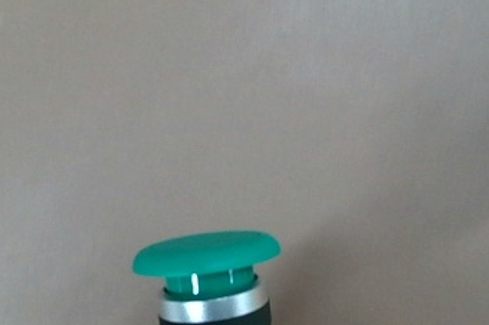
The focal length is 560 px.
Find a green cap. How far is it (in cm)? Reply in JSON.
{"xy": [202, 266], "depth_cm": 14.1}
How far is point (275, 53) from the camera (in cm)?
29.8
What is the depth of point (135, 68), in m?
0.301
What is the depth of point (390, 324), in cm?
32.0
